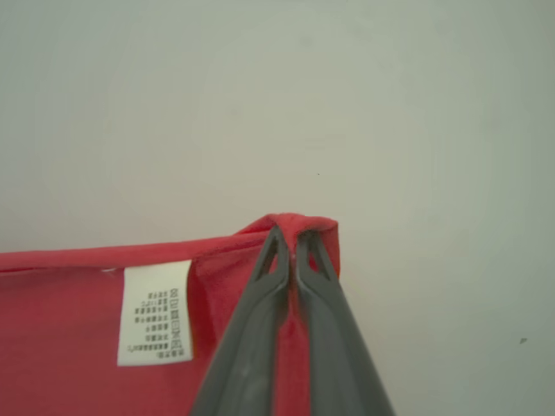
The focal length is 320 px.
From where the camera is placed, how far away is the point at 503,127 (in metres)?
0.21

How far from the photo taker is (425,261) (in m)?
0.23

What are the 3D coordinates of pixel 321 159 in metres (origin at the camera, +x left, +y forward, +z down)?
(-0.032, 0.230, -0.035)

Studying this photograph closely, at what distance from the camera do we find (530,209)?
21.5cm

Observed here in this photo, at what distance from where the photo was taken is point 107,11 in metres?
0.25

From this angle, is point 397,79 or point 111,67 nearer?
point 397,79

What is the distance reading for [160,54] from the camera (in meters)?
0.25

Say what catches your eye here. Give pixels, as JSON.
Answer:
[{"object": "white care label", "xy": [156, 313]}]

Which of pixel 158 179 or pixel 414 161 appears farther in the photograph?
pixel 158 179

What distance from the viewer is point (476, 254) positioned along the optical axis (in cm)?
22.0

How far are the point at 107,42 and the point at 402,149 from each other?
24.3 centimetres

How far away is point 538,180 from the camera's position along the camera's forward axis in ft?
0.69

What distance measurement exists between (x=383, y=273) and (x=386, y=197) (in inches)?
2.30

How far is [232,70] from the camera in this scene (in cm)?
24.0

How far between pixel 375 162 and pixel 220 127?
11.8cm

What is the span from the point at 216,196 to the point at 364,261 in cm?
12.1

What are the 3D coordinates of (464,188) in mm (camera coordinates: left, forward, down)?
(-136, 218, -14)
